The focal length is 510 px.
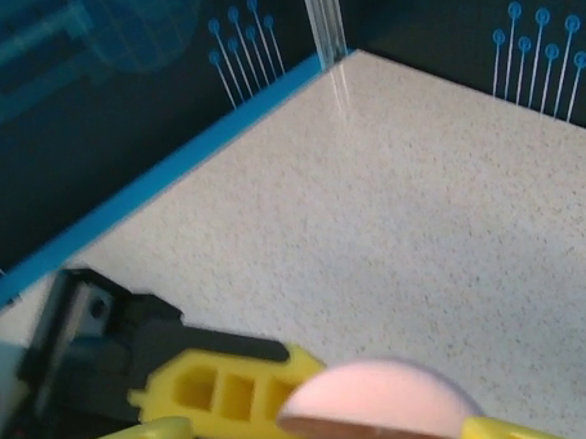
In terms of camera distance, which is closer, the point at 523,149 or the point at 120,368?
the point at 120,368

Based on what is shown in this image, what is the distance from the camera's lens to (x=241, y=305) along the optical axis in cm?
57.1

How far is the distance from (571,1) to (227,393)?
2.002ft

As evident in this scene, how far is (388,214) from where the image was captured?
609 millimetres

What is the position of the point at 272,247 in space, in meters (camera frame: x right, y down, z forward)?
(-0.025, 0.035, 0.618)

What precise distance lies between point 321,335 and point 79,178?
1.437ft

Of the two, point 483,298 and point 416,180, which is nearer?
point 483,298

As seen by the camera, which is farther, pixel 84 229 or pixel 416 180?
pixel 84 229

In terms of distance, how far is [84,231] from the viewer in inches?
29.46

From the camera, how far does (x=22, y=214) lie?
2.326ft

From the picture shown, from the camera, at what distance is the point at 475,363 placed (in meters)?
0.456

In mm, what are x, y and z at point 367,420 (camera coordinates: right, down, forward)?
(14, 39, 95)

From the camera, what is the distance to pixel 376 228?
59.8 centimetres

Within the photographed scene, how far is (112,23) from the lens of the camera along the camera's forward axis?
26.71 inches

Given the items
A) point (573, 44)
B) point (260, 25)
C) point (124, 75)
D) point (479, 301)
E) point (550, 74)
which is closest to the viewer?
point (479, 301)

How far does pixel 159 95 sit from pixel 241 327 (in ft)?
1.290

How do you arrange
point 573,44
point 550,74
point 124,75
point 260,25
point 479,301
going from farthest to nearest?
1. point 260,25
2. point 124,75
3. point 550,74
4. point 573,44
5. point 479,301

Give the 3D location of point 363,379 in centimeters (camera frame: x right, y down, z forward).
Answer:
(1.4, 3.2, 9.9)

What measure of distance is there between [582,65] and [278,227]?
16.11 inches

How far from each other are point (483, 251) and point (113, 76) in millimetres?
533

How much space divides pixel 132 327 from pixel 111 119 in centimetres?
63.4

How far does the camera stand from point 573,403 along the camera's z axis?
41.0 centimetres

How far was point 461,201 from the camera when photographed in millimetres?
593
